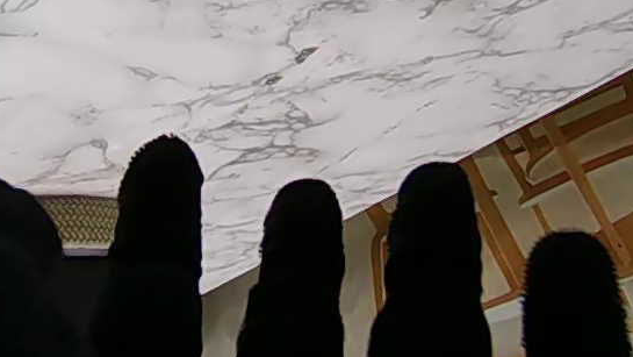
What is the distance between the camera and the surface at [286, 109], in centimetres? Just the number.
37.0

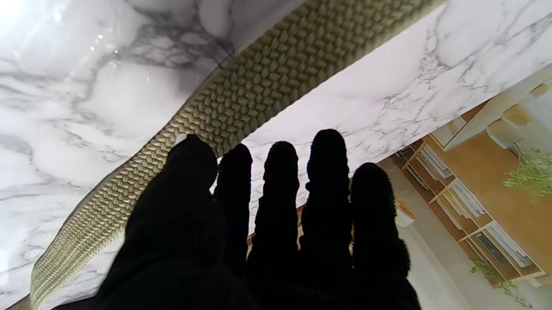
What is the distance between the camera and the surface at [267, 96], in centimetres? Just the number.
10.6

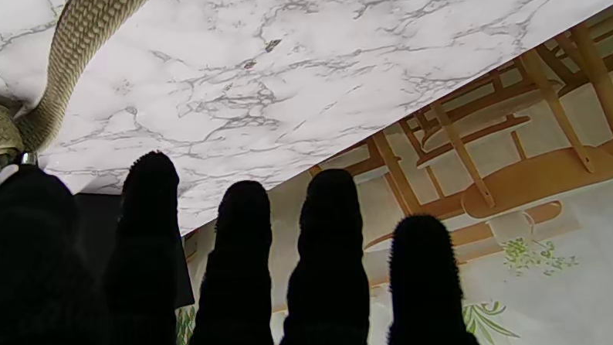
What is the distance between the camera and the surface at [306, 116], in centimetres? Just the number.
44.6

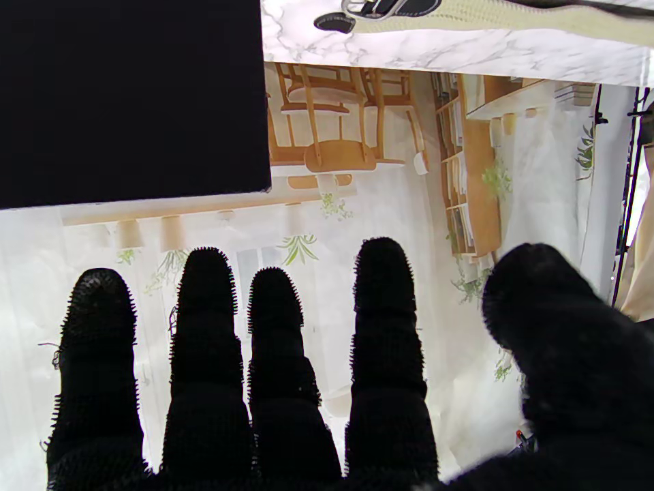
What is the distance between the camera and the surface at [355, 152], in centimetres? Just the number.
72.9

